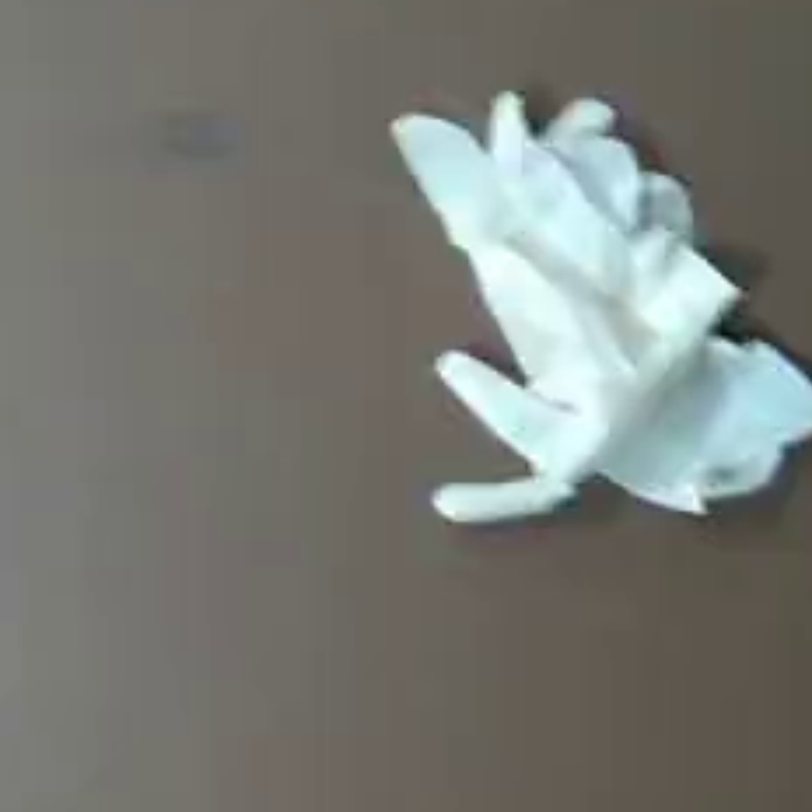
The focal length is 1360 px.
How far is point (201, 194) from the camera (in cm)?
58.1
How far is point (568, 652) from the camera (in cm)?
60.2
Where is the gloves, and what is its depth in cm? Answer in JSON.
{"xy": [617, 327], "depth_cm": 56.7}
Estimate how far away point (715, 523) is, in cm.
59.3
